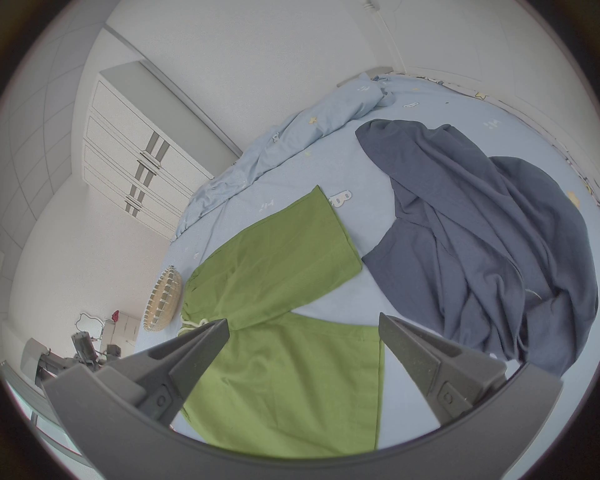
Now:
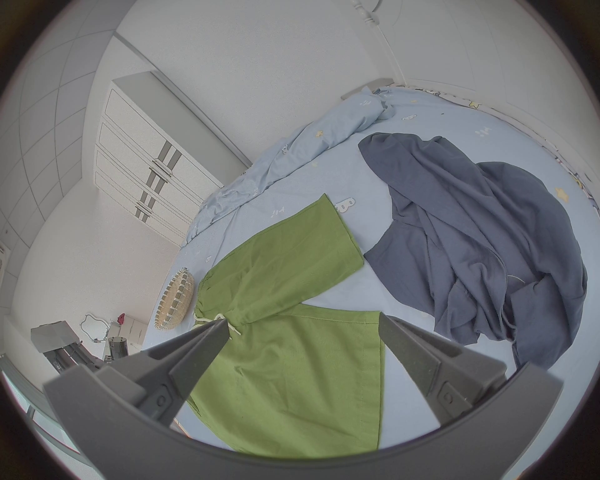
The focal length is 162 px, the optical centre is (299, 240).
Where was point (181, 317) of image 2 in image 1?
[169, 319]
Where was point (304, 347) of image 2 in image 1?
[294, 361]
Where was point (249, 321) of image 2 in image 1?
[235, 328]
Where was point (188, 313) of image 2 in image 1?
[176, 315]
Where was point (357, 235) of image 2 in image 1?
[355, 235]
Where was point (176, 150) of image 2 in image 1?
[164, 141]
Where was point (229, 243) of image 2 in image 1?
[217, 239]
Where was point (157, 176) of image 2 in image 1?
[145, 169]
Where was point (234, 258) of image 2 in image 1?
[220, 256]
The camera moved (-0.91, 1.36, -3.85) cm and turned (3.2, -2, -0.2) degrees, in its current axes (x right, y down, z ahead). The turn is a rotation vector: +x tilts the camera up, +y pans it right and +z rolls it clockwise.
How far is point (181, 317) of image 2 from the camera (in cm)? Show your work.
In image 1: (169, 319)
Lens distortion: too large to triangulate
Depth by eye: about 44.7 cm
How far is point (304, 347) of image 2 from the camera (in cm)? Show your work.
In image 1: (294, 361)
Lens distortion: too large to triangulate
Depth by eye: about 21.5 cm
